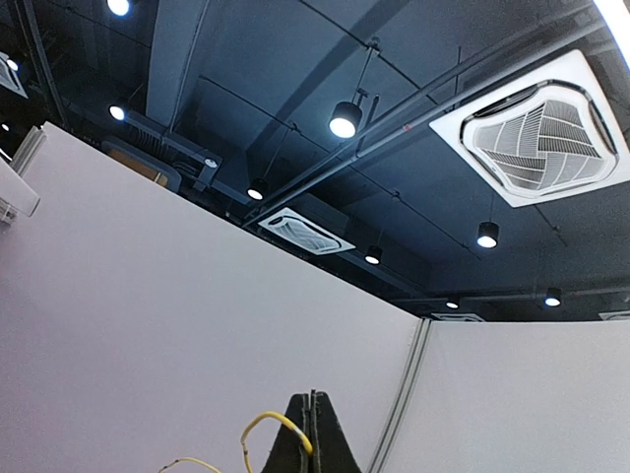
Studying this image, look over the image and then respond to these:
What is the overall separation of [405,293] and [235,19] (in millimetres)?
4312

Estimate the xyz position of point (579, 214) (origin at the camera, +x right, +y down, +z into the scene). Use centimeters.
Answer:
(296.2, -21.1, 286.7)

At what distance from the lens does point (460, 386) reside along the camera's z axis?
0.704 metres

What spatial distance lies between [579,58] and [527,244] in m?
3.246

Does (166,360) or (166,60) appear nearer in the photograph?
(166,360)

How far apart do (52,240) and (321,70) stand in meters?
2.478

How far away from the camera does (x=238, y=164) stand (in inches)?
154.82

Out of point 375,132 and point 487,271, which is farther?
point 487,271

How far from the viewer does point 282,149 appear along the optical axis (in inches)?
143.75

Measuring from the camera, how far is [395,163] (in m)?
3.417

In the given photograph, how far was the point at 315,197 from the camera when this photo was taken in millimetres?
4366

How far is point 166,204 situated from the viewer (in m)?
0.629

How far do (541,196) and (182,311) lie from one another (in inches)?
91.21

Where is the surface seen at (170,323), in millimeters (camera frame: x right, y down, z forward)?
(-261, 172, 599)

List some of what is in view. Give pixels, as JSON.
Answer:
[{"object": "yellow strand", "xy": [282, 419]}]

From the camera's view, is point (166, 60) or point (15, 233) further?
point (166, 60)

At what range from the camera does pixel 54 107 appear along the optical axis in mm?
3067

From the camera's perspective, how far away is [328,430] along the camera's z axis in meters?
0.070
